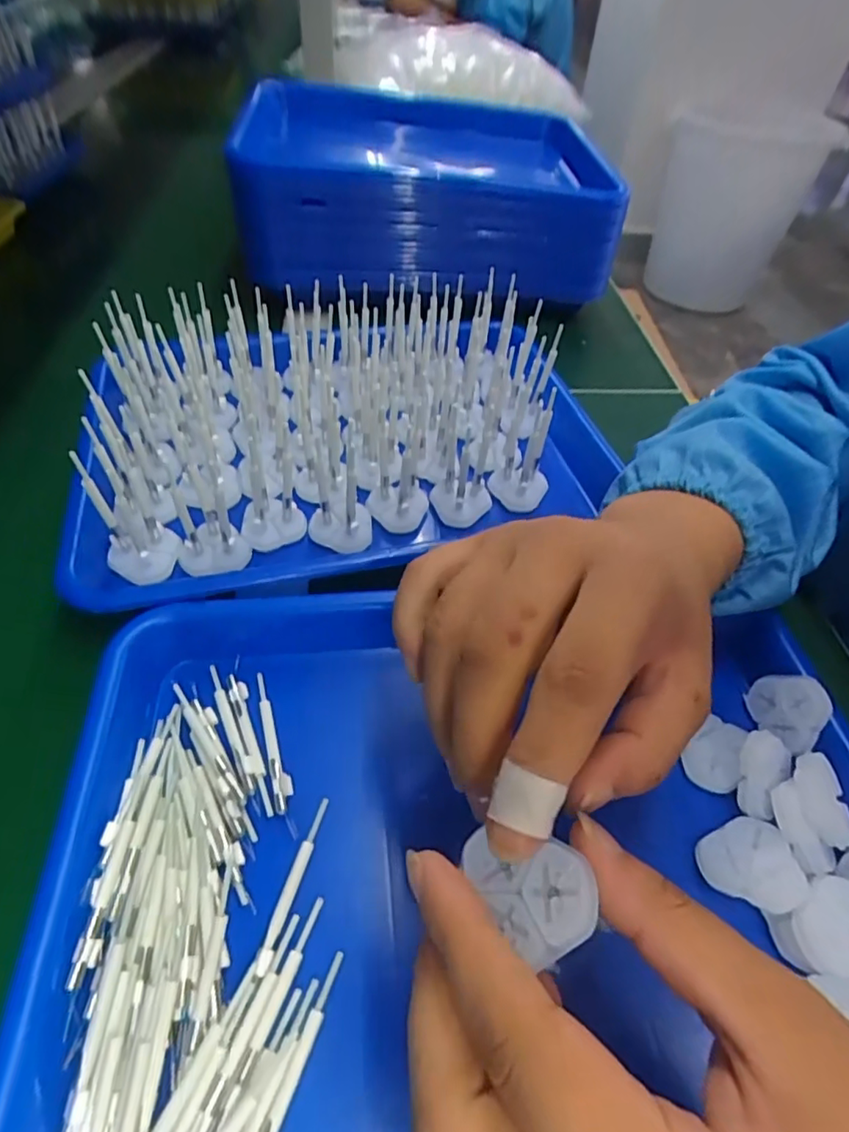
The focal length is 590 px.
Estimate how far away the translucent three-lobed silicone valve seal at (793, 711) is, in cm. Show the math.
Endpoints: (754, 682), (821, 734)
True size ≈ 4.0 cm
Size in pixels = √((821 - 754)² + (734 - 682)²) = 85 px
Depth = focal length × true size / size in pixels = 590 × 4.0 / 85 = 27.8 cm
